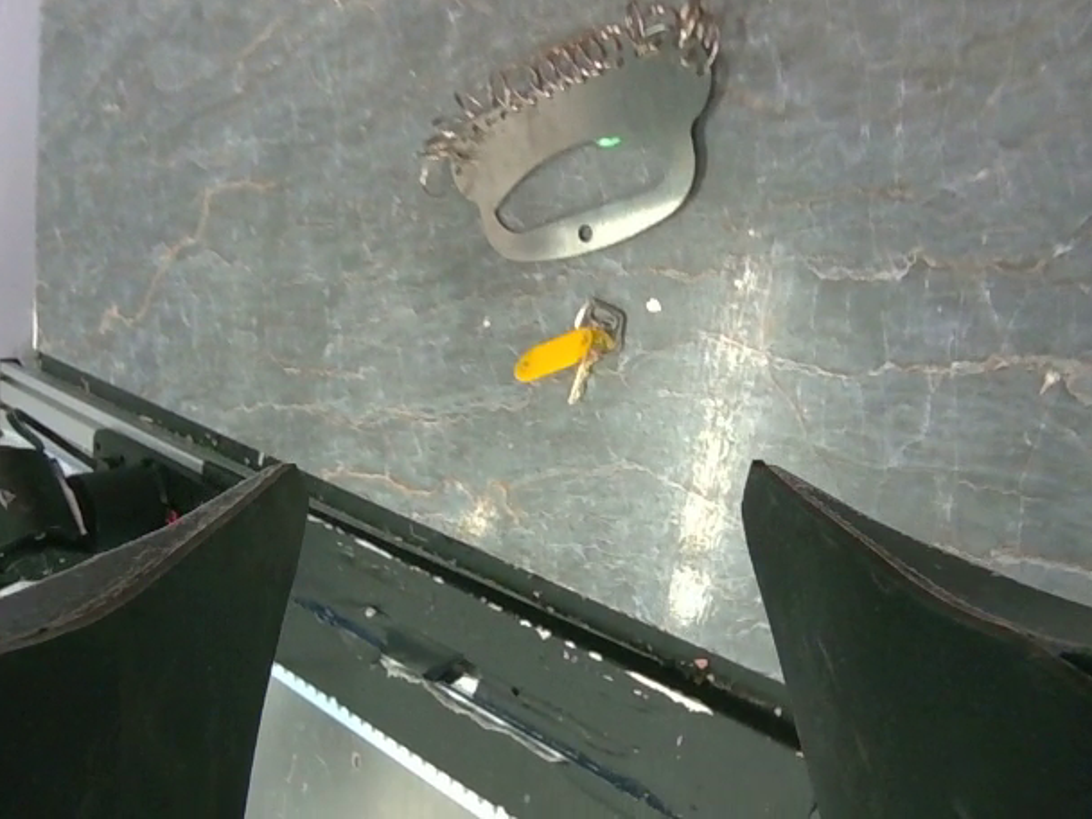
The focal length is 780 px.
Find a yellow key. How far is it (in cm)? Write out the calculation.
Location: (564, 351)
Edges: (515, 372), (607, 335)
Apparent span = √((607 - 515)² + (372 - 335)²) = 99 px
Real span ≈ 5.0 cm
Distance = focal length · real span / apparent span = 780 · 5.0 / 99 = 39.4 cm
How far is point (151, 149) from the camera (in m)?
0.591
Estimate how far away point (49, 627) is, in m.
0.075
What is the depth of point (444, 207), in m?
0.426
